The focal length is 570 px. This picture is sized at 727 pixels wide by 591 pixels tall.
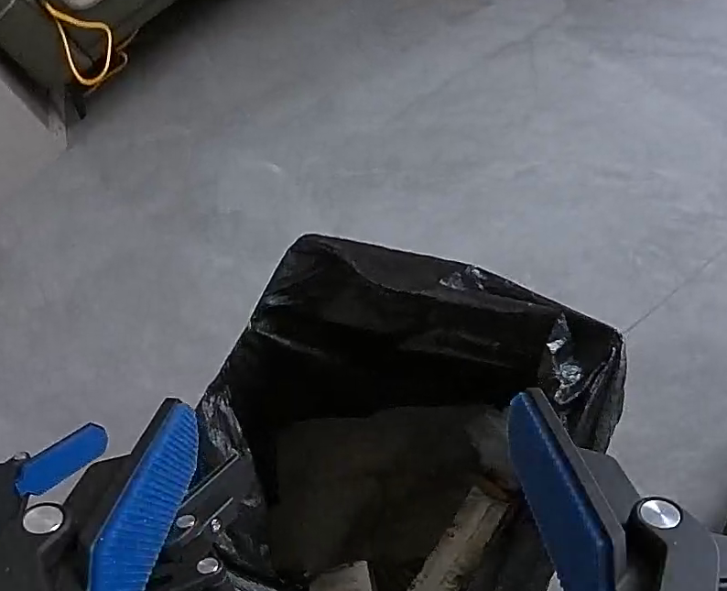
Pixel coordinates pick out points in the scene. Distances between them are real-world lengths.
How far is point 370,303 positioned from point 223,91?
833 millimetres

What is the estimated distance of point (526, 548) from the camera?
0.340m

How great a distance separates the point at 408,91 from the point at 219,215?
39.7 centimetres

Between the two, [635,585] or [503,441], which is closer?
[635,585]

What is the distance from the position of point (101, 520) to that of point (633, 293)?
2.165 feet

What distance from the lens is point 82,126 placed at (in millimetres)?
1338

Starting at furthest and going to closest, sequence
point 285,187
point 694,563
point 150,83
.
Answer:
point 150,83
point 285,187
point 694,563

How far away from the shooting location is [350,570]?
21.09 inches

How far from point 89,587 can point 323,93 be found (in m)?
1.046

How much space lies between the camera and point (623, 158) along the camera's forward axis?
28.38 inches

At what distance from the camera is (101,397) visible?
838 mm

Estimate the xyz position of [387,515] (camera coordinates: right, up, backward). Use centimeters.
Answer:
(2.6, -23.0, -55.8)

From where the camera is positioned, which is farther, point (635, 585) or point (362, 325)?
point (362, 325)

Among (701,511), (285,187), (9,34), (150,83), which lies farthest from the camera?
(150,83)

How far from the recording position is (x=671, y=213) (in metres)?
0.655

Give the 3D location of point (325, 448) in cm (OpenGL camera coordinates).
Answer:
(-4.0, -16.5, -59.2)

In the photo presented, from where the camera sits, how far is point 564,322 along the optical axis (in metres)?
0.392

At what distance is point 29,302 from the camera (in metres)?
1.038

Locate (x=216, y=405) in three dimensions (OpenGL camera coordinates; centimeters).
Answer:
(-13.5, -10.2, -50.2)

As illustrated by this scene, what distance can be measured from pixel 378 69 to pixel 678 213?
61.1cm

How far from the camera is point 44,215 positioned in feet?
3.878

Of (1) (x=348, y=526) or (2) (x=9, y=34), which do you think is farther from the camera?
(2) (x=9, y=34)

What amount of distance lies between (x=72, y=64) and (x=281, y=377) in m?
1.111
